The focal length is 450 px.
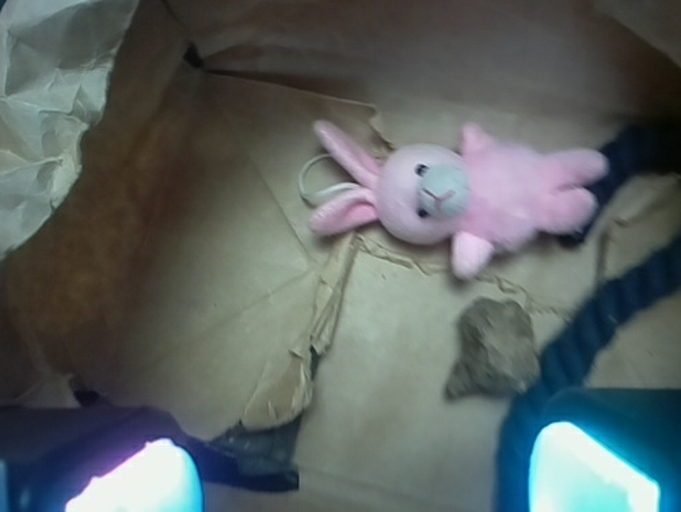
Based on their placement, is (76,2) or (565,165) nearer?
(76,2)

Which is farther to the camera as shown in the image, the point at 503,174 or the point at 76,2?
the point at 503,174

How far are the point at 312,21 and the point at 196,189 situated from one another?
85 millimetres

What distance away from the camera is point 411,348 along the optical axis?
0.585ft

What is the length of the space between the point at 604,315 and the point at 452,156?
3.14 inches

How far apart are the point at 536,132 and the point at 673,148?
0.052 metres

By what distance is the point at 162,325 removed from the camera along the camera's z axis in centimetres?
18.5

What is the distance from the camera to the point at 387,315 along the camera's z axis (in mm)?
181

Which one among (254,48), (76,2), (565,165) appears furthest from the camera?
(254,48)

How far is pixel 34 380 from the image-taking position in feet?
0.381

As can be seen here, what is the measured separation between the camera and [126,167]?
7.23 inches

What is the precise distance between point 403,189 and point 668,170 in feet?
0.350

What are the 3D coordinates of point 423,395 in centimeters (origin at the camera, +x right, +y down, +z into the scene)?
(3.3, 5.5, 17.4)

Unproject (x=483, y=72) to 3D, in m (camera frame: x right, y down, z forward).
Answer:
(0.059, -0.076, 0.185)

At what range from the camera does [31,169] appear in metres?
0.095

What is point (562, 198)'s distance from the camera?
0.514 ft

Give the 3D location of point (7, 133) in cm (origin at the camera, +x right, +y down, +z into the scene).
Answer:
(-7.6, -2.8, 9.8)

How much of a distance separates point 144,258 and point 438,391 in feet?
0.444

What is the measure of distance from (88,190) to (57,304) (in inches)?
1.78

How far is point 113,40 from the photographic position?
0.101m

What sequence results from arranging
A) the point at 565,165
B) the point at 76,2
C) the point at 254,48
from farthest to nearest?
the point at 254,48, the point at 565,165, the point at 76,2

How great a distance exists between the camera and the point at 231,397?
0.568ft
